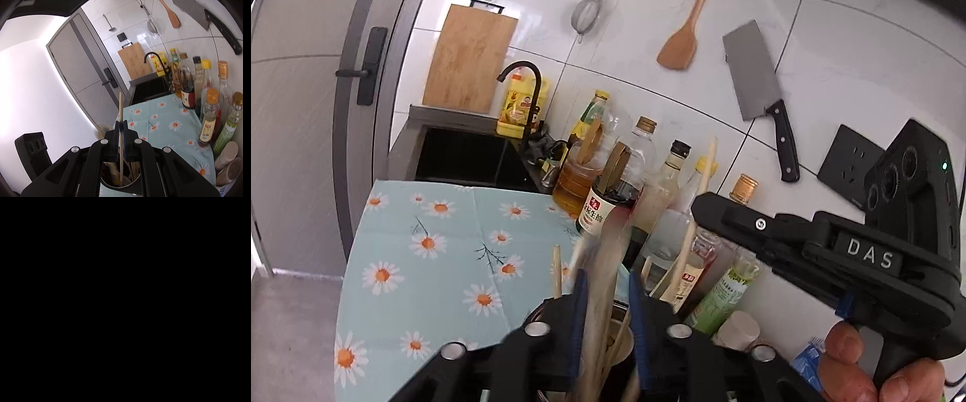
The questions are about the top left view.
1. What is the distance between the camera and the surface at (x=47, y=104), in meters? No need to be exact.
~1.07 m
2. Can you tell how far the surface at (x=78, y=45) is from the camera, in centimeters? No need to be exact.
~99 cm
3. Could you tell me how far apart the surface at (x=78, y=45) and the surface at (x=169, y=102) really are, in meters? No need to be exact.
~1.24 m
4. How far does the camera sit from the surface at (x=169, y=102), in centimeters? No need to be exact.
~49 cm
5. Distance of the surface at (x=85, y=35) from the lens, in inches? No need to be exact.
~35 in
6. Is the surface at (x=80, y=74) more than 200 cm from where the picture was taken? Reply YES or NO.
NO
